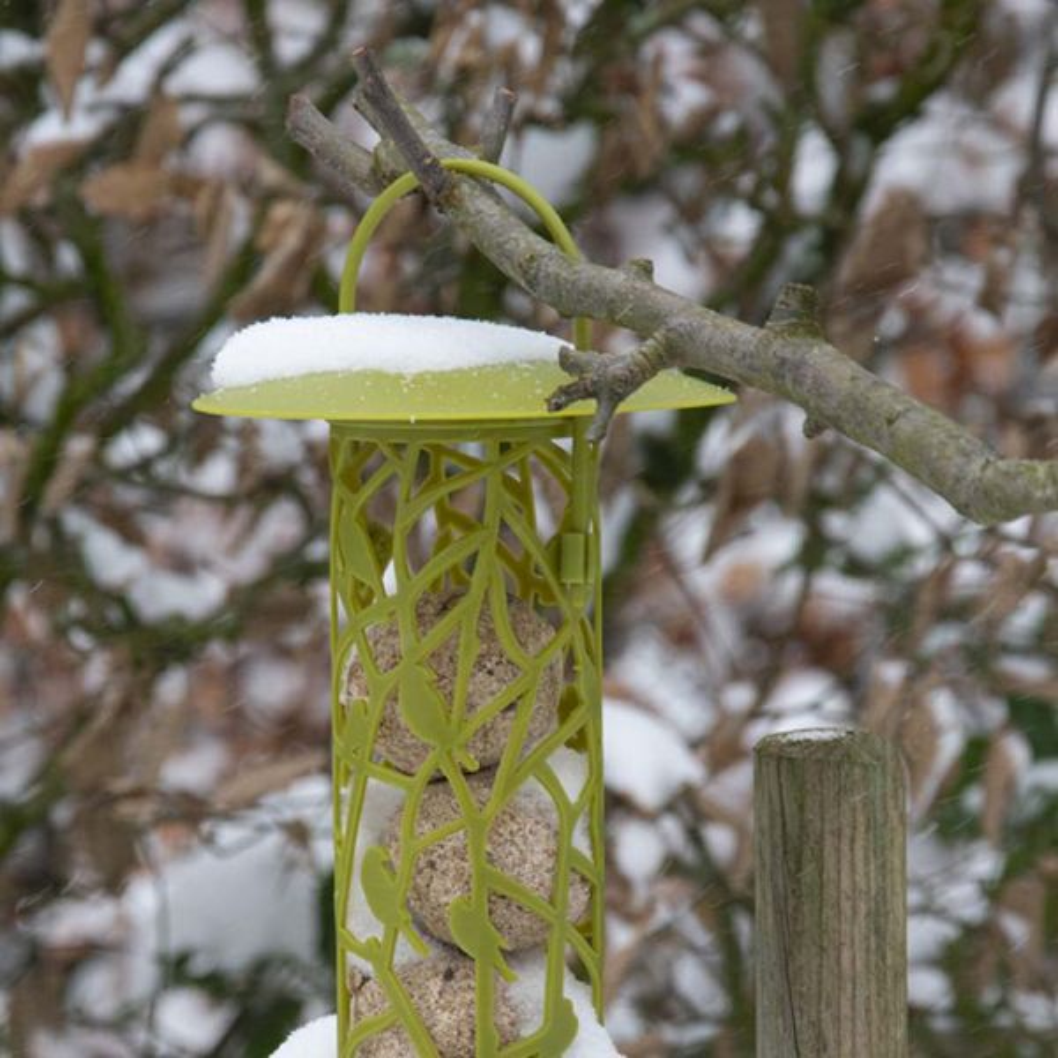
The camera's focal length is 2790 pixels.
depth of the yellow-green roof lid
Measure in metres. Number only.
0.814
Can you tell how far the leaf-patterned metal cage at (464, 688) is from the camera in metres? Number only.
0.837
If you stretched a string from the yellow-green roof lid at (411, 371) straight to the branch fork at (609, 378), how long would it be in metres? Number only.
0.086
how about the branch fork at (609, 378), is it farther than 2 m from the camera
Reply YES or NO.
NO
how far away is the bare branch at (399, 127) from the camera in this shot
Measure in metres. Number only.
0.799
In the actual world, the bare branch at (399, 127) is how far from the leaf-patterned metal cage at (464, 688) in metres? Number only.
0.168
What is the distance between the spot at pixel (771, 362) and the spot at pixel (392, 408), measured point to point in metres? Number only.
0.108
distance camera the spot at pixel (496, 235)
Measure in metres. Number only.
0.862
